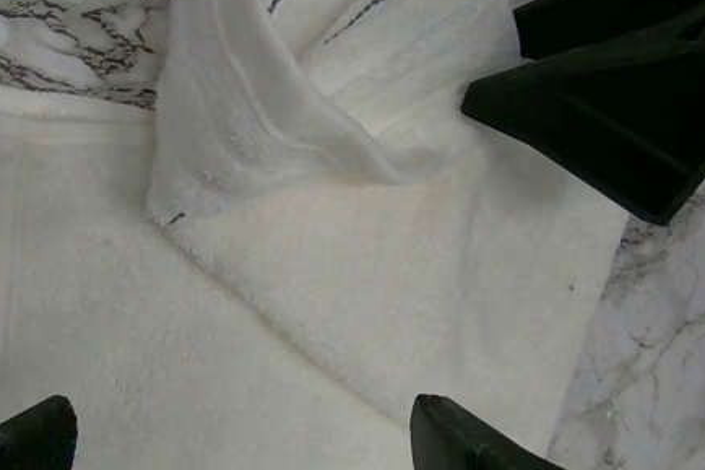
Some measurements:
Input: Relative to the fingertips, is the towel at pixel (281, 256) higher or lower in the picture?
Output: higher
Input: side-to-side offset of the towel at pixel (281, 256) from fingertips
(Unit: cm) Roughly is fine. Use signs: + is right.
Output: 1
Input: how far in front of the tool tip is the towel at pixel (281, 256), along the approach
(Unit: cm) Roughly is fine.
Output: 10
